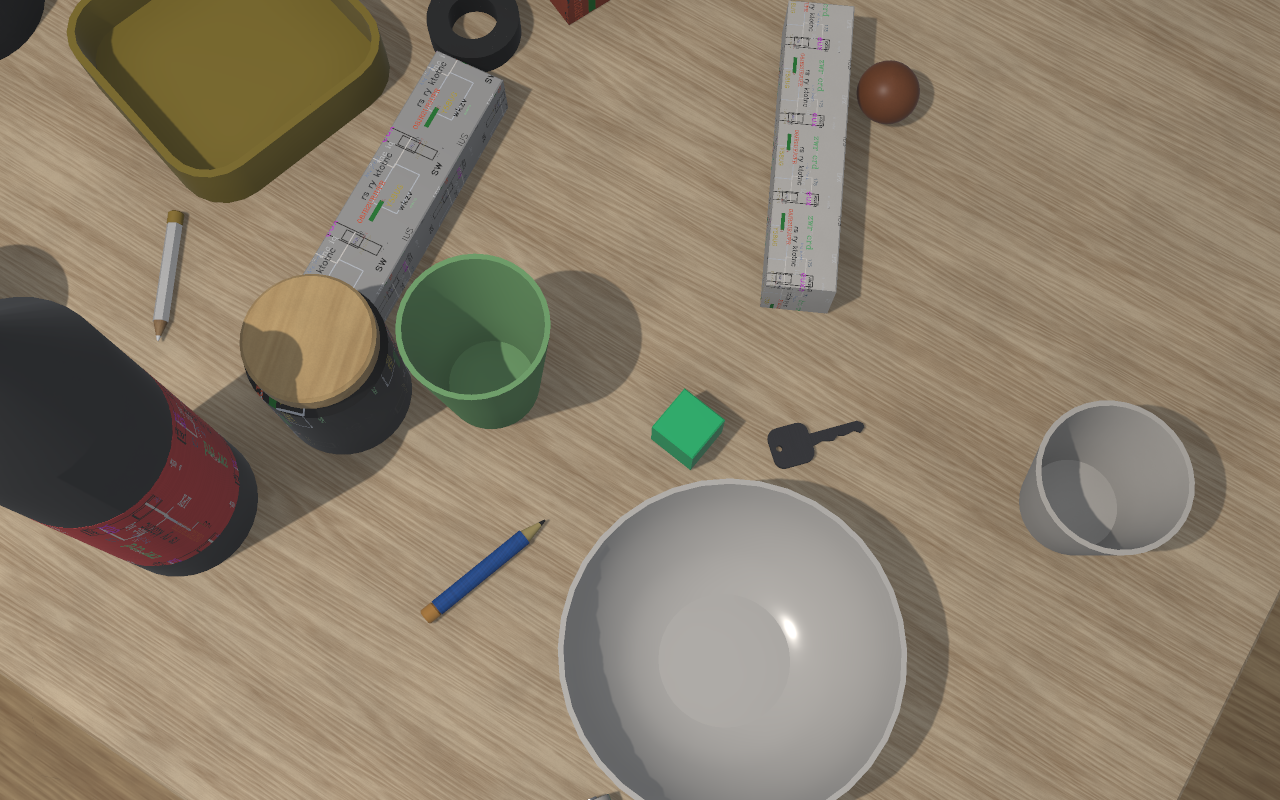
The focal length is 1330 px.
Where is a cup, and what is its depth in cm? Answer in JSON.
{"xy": [1107, 482], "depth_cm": 79.6}
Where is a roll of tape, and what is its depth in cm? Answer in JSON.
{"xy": [483, 47], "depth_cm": 85.7}
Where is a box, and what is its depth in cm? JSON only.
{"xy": [808, 158], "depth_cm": 81.4}
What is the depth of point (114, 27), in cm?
87.7
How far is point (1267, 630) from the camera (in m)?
1.66
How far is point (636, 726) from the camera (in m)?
0.74
